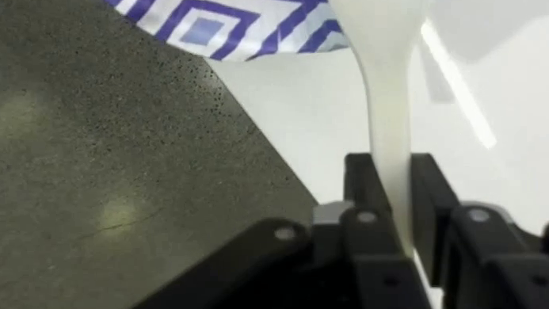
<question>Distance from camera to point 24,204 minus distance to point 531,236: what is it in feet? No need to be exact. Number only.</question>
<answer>4</answer>
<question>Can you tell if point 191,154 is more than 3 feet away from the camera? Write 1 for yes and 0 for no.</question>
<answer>1</answer>
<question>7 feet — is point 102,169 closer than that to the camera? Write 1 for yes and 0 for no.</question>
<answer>1</answer>
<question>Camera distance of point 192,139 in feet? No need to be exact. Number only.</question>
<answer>4</answer>
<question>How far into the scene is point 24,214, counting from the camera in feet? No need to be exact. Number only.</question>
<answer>4</answer>
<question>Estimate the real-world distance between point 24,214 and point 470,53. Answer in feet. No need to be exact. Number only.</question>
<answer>4</answer>
